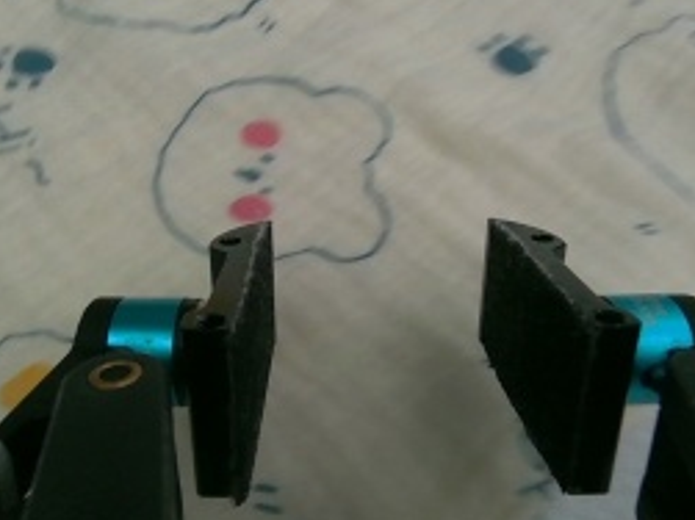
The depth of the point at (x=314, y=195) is 131 mm.
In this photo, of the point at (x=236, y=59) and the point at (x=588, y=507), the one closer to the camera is the point at (x=588, y=507).
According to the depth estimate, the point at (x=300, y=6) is 162 mm from the camera.
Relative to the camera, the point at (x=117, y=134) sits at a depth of 138 mm.
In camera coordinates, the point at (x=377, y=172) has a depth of 135 mm.
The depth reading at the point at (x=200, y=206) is 129 mm.
